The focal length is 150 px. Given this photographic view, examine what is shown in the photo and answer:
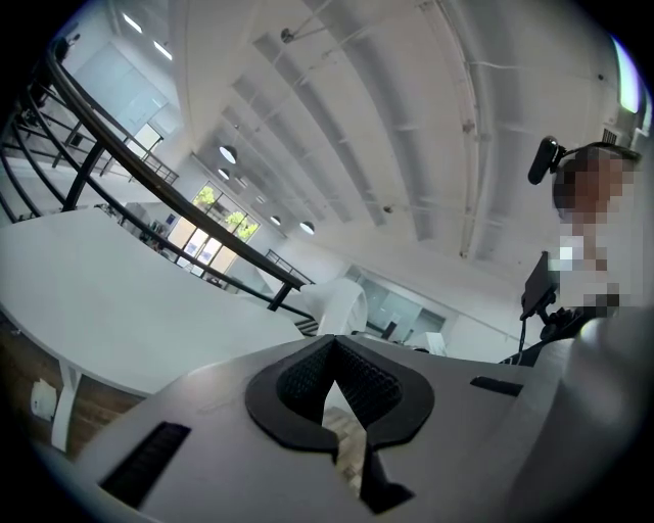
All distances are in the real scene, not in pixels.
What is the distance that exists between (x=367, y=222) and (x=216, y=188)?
6.298 metres

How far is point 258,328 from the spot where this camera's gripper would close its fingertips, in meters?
0.726

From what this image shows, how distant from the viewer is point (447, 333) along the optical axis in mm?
3623

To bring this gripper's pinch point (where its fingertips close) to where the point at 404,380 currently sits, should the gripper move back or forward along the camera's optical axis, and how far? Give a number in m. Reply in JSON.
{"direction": "back", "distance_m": 0.058}

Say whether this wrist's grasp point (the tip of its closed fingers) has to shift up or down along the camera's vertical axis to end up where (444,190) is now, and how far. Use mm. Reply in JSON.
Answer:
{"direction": "up", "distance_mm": 1467}

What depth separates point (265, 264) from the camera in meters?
0.967

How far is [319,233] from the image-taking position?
6.255m

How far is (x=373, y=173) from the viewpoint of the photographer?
3352 millimetres

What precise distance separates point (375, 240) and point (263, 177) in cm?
482.9

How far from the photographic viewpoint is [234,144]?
4.059m

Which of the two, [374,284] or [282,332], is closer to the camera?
[282,332]

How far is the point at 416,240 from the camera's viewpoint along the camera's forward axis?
13.457 ft

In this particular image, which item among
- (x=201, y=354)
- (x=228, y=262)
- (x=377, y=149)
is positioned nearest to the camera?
(x=201, y=354)

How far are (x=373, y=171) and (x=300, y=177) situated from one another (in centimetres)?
249.2

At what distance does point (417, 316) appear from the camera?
463.2 centimetres

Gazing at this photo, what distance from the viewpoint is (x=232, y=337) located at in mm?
481

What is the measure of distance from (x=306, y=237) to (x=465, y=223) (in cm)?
554.6

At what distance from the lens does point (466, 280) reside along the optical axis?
297.3 centimetres

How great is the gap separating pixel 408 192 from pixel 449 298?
261.9cm

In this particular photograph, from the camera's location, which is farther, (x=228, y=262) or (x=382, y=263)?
(x=228, y=262)

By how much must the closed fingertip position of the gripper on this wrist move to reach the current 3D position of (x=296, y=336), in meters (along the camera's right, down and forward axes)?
(-0.218, 0.410, 0.785)

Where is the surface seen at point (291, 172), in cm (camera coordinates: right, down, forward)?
(-128.7, -298.9, 462.2)

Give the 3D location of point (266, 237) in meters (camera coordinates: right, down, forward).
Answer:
(-2.949, -1.132, 6.732)

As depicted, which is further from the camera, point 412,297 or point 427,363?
point 412,297

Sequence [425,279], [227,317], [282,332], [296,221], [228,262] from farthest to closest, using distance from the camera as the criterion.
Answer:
[296,221], [228,262], [425,279], [282,332], [227,317]

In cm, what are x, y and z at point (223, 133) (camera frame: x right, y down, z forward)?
(-363.8, -438.2, 369.5)

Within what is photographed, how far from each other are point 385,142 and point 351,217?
10.652 ft
